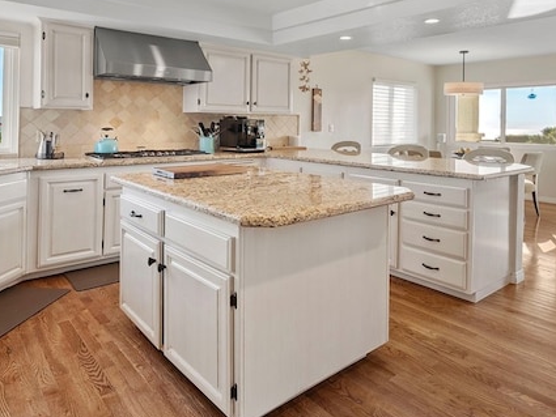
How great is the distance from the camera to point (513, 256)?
343 centimetres

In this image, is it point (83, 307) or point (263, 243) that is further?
point (83, 307)

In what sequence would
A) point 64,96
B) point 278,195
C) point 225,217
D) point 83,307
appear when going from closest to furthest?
point 225,217, point 278,195, point 83,307, point 64,96

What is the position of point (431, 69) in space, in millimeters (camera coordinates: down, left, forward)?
(-2573, -2844, 8391)

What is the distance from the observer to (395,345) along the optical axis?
250cm

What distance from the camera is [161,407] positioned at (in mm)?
1971

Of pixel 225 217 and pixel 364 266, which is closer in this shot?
pixel 225 217

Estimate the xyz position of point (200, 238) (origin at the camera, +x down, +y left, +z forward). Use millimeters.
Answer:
(120, 307, 1866)

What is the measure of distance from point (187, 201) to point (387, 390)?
48.2 inches

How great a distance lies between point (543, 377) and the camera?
2150mm

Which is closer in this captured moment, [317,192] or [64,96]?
[317,192]

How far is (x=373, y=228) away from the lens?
7.12ft

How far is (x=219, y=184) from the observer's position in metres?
2.33

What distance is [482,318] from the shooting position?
2840mm

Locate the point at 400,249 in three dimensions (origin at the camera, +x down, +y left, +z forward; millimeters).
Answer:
(309, -943, 3489)

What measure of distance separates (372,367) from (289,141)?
13.4 feet

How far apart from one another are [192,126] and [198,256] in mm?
3460

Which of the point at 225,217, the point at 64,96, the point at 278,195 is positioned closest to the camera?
the point at 225,217

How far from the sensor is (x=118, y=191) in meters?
3.92

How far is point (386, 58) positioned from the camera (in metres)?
7.34

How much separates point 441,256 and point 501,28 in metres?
3.61

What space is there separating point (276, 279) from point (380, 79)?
613 cm

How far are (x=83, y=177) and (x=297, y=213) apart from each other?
2.66 meters
